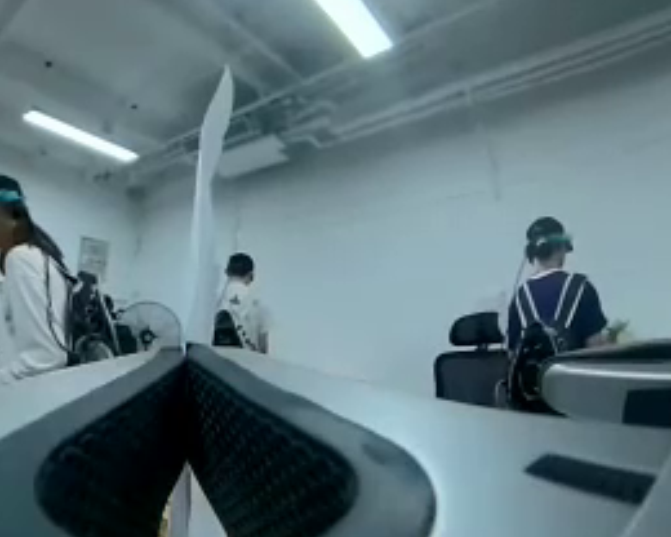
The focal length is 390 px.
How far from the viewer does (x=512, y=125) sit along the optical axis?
327.7cm

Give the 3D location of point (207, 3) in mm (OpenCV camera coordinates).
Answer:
(-804, -1907, 2307)

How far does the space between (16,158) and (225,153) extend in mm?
2564

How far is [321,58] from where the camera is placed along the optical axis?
137.87 inches

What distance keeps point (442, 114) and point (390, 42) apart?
134.4 centimetres

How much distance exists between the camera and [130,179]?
15.416 feet

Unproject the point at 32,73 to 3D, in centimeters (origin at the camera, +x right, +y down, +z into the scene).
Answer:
(-265.3, -169.9, 247.2)

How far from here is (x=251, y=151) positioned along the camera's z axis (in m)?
3.685

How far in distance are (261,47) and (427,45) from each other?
156.4cm

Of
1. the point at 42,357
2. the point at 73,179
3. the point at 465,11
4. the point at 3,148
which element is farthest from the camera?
the point at 73,179

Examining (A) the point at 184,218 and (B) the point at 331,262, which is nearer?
(B) the point at 331,262

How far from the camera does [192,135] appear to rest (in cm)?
350.9

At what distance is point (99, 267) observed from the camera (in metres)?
4.444

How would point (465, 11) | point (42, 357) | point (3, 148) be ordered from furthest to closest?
1. point (3, 148)
2. point (465, 11)
3. point (42, 357)

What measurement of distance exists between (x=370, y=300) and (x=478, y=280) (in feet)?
2.967

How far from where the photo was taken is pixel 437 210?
3.502 m

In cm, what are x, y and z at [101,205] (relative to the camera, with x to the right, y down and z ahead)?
(-299.4, -72.5, 445.6)

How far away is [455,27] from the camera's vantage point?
10.739ft

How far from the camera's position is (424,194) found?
3.555 m

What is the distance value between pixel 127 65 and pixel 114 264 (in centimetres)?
279.7

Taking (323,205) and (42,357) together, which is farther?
(323,205)

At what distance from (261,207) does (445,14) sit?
265.2 centimetres

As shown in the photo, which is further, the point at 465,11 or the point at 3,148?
the point at 3,148
